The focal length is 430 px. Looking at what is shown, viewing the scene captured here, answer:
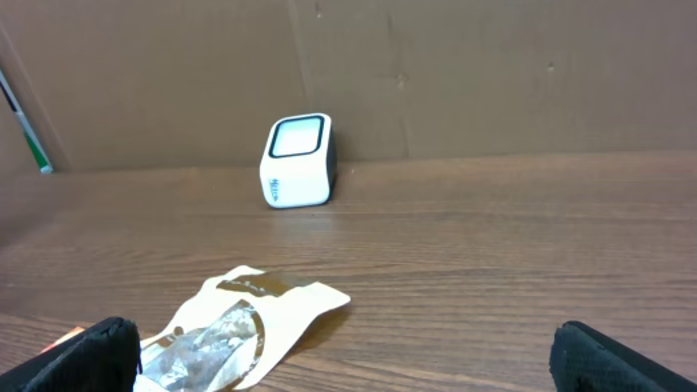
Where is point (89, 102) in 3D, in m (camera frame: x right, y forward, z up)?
(-0.493, 0.814, 0.179)

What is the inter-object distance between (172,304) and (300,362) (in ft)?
0.551

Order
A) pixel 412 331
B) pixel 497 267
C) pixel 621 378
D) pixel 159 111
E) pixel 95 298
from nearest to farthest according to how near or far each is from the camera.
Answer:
pixel 621 378
pixel 412 331
pixel 497 267
pixel 95 298
pixel 159 111

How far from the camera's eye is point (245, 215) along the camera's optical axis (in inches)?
22.77

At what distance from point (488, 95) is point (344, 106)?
0.207 m

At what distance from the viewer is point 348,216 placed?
20.69 inches

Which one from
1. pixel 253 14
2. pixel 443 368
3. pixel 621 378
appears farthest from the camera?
pixel 253 14

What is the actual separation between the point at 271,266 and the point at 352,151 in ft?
0.904

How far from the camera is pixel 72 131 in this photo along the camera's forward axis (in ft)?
2.842

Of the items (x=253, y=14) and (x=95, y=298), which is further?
(x=253, y=14)

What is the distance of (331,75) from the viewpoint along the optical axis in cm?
63.1

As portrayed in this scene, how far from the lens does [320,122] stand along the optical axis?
23.71 inches

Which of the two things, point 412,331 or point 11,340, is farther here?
point 11,340

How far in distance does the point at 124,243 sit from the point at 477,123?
50.3 centimetres

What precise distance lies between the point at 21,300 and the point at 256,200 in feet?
0.963

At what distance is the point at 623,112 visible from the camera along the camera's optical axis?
20.90 inches

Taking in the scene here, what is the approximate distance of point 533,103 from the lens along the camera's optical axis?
56.0 cm

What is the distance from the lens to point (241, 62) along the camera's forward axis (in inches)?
26.32

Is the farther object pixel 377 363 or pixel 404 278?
pixel 404 278

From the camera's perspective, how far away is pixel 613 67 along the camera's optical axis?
510mm

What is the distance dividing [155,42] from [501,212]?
0.603 meters

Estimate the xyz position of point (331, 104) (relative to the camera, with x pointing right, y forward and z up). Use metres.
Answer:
(-0.026, 0.653, 0.139)

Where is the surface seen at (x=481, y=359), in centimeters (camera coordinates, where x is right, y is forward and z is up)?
(9.5, 31.0, -11.6)
